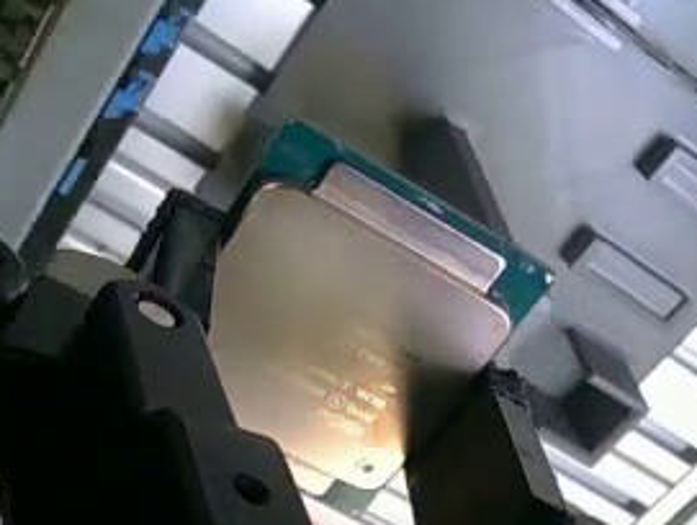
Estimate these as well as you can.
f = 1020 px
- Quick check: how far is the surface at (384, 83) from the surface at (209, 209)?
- I'd say 0.269 m.
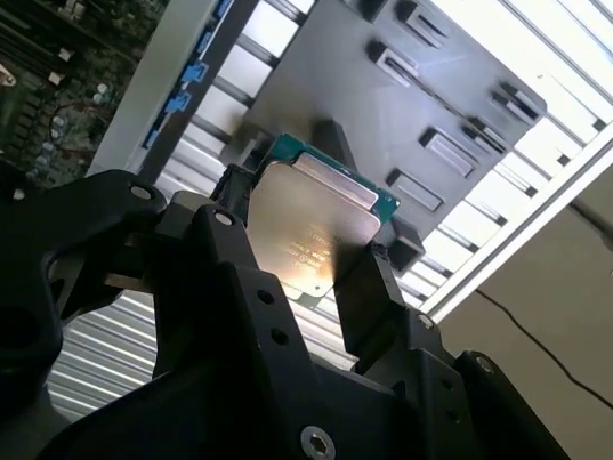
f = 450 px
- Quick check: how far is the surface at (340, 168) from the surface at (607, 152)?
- I'd say 0.411 m.
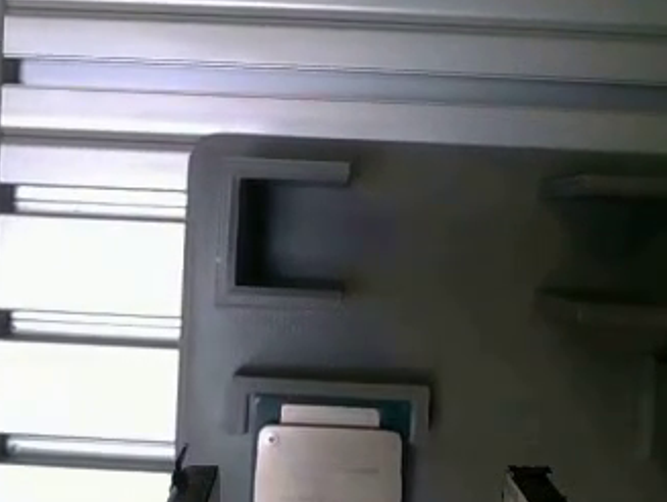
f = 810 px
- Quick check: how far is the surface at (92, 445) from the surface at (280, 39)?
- I'd say 0.141 m.
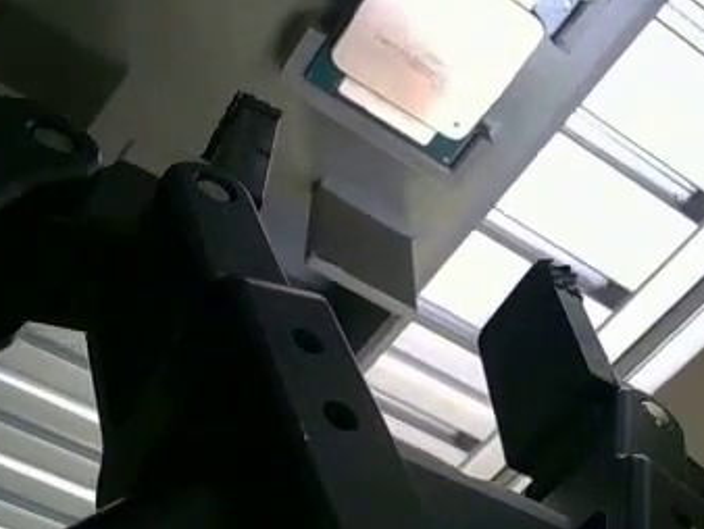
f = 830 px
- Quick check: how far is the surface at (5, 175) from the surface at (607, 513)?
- I'd say 0.079 m.
